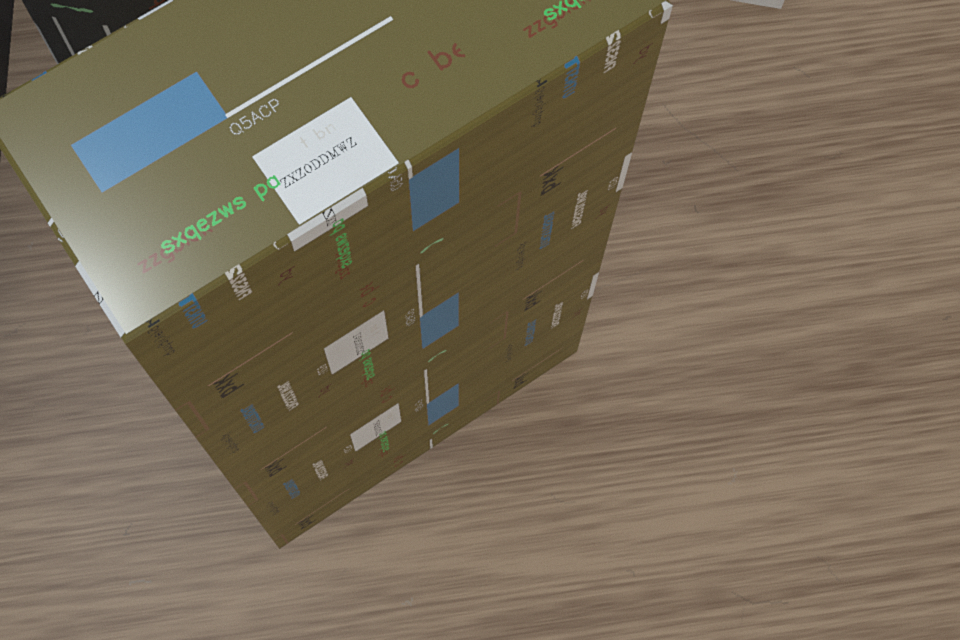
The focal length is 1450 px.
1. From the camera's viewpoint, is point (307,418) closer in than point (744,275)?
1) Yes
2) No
1)
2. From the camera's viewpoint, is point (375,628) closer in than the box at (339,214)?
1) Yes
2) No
2)
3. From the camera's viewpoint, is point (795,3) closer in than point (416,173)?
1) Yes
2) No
2)
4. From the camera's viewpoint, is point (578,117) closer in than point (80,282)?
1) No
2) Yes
2)
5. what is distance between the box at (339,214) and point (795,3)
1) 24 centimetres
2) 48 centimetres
1)
